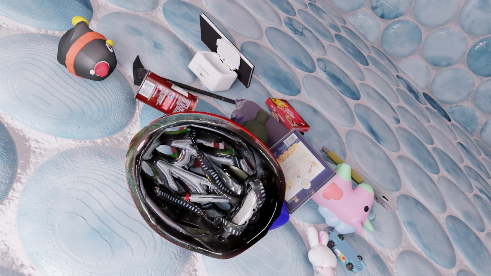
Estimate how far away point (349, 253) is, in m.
0.805
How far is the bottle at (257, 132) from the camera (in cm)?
76.5
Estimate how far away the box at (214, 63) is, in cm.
93.6
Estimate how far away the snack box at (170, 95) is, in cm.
76.4
